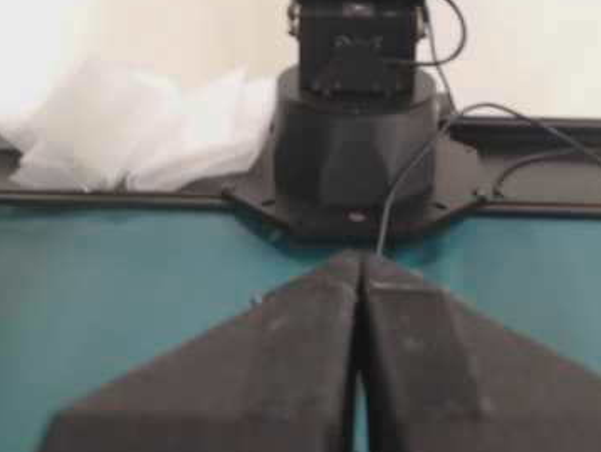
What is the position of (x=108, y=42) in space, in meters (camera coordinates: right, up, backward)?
(-0.218, 0.207, -1.212)

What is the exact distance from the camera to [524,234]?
727 millimetres

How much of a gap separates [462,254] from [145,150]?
0.814ft

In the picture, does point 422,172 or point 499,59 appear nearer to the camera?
point 422,172

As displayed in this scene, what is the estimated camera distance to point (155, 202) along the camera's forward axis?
76.1cm

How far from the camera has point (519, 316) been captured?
645 mm

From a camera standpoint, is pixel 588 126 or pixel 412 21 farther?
pixel 588 126

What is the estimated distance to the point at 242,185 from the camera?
0.745 meters

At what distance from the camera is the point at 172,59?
3.986 ft

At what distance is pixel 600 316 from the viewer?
64.3 cm

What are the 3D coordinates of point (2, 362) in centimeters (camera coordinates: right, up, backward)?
(-16.8, -7.7, -60.8)

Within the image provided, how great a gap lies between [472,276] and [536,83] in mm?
572

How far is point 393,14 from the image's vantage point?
644 millimetres

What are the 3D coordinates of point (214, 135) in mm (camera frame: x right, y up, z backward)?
(-64, 67, -794)

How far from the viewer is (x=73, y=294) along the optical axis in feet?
2.187

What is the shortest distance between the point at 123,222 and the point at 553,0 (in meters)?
0.618

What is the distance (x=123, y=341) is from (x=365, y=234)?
167 mm

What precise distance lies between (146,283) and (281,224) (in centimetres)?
9.5

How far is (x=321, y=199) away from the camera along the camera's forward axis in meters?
0.701

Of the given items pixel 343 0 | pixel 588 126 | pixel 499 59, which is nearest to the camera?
pixel 343 0

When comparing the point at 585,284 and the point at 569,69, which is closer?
the point at 585,284

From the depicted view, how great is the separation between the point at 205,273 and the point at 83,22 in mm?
606

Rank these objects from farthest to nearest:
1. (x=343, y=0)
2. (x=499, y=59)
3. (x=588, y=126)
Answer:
(x=499, y=59) → (x=588, y=126) → (x=343, y=0)
